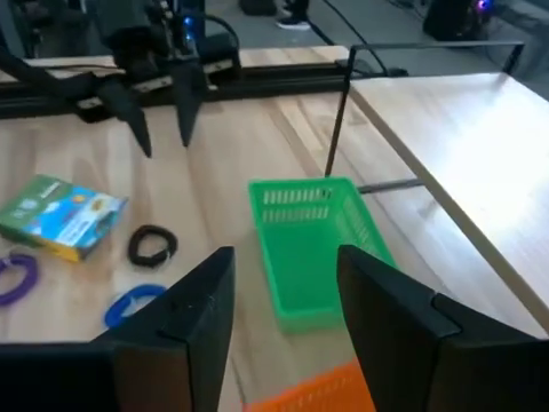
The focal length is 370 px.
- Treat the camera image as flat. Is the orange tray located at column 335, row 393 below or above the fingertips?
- below
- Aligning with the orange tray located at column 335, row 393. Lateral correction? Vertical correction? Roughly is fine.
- right 4 cm, down 16 cm
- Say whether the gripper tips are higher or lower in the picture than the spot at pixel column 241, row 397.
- higher
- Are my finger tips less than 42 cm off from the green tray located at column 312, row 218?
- yes
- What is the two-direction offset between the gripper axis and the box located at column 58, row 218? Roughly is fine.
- left 21 cm, down 9 cm
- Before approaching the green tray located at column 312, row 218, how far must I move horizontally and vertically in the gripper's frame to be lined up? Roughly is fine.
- right 5 cm, down 11 cm
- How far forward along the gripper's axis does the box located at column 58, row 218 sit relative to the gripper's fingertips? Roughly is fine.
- roughly 24 cm
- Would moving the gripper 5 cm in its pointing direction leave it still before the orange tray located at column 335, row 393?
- yes
